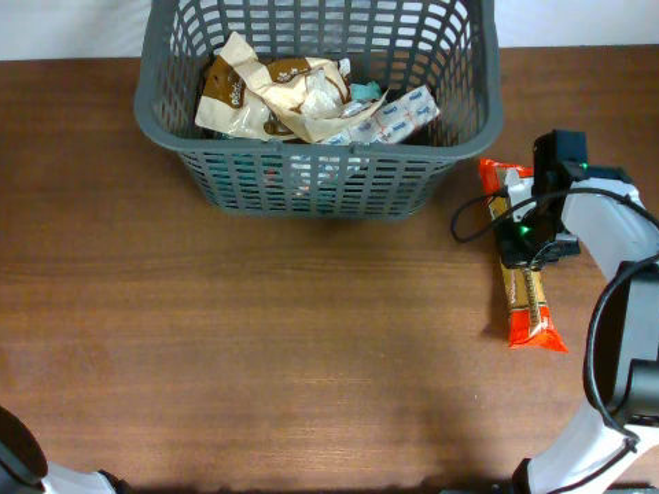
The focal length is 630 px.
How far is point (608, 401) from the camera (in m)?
0.499
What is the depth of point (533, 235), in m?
0.804
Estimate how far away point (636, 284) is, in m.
0.487
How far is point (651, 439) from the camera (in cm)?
54.3
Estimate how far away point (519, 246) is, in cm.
84.5
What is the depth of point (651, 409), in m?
0.502
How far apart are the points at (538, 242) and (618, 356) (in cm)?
32.6
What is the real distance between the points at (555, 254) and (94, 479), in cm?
63.5
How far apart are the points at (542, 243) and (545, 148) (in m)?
0.119
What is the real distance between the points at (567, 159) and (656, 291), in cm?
30.3
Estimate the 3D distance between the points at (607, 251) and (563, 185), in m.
0.119
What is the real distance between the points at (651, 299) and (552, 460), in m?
0.240
